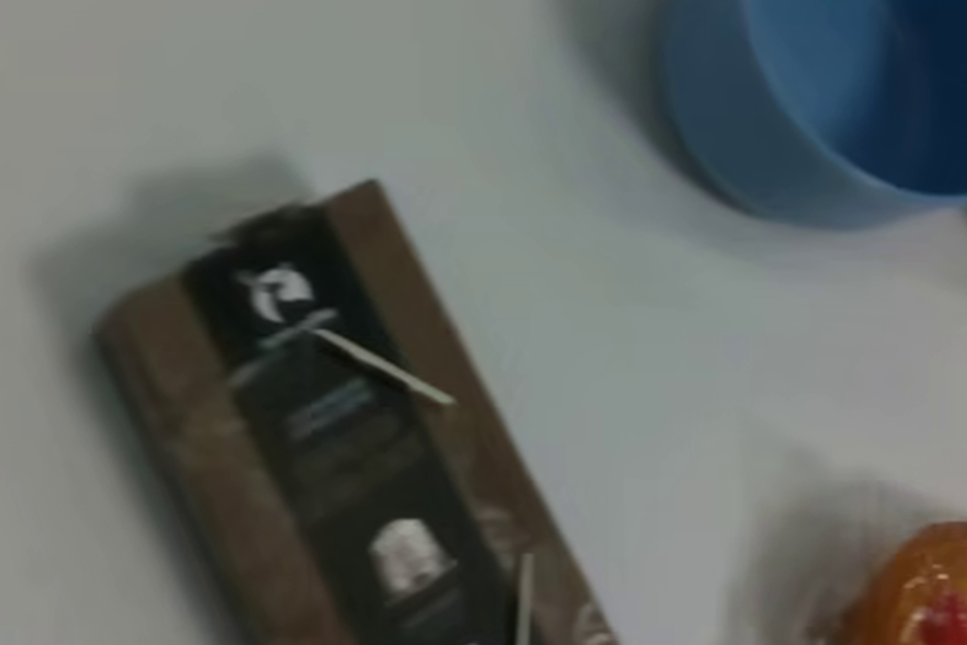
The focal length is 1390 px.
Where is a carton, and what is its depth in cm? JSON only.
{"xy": [378, 515], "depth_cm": 28.8}
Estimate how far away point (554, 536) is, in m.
0.301
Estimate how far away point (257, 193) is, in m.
0.324
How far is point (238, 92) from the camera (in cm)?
32.9
